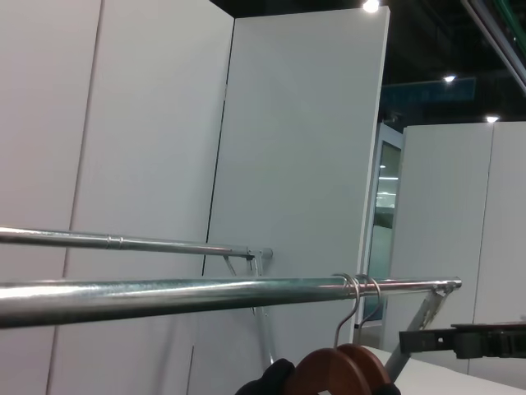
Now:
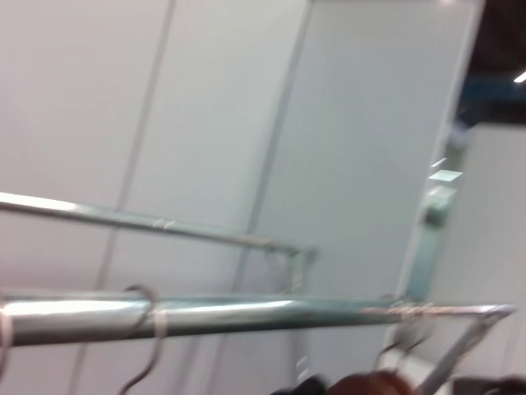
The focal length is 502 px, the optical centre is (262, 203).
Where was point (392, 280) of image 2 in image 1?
[347, 270]
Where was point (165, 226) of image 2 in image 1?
[120, 242]
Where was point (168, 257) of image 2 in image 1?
[125, 275]
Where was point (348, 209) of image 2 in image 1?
[299, 208]
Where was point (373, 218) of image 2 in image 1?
[323, 214]
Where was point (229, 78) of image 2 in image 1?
[168, 92]
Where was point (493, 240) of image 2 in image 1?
[439, 227]
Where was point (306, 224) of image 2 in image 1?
[260, 227]
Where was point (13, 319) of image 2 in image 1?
out of view
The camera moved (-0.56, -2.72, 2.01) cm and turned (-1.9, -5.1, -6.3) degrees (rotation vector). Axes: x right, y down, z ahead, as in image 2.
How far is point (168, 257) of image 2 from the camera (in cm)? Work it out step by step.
In image 1: (125, 275)
Lens distortion: small
With the camera's turn undone = (125, 275) rotated by (1.9, 5.1, 6.3) degrees = (166, 244)
Disparity in y = 244 - 257 = -13 px
Pixels from centre = 244 - 203 = 41 px
Depth = (focal length · move down - pixels from centre · move ahead) / disparity = (502 · (-2.72) - 41 · 2.01) / (-13) = (-1365.44 - 82.41) / (-13) = -1447.85 / (-13) = 111.4 cm
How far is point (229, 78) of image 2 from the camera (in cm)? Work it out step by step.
In image 1: (168, 92)
Lens distortion: small
With the camera's turn undone = (168, 92) rotated by (1.9, 5.1, 6.3) degrees = (226, 69)
Disparity in y = 69 - 78 = -9 px, too small to triangulate
Estimated depth ≈ 114.7 cm
